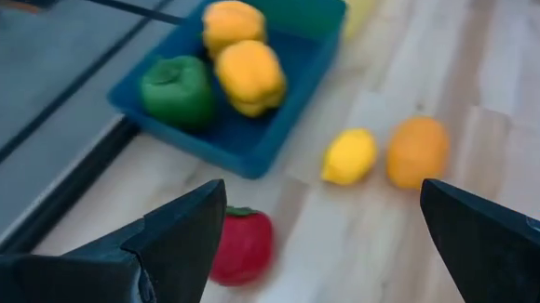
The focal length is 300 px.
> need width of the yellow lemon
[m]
Maybe 0.049 m.
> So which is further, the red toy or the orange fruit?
The more distant is the orange fruit.
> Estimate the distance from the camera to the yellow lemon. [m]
Close to 0.289 m.
